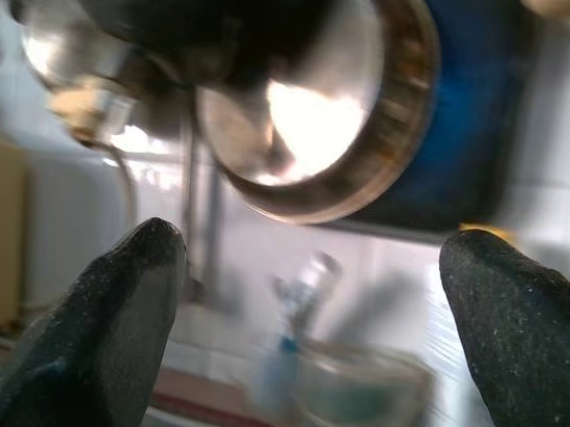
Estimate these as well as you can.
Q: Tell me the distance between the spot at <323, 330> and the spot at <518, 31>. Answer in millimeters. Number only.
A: 361
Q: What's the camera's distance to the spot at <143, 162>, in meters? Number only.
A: 0.572
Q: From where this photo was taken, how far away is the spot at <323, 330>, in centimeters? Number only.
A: 49.1
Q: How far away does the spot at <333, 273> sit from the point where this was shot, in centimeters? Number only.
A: 40.5
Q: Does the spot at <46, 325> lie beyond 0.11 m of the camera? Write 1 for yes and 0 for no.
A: 0
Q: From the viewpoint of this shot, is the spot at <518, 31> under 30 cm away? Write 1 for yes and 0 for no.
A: 0
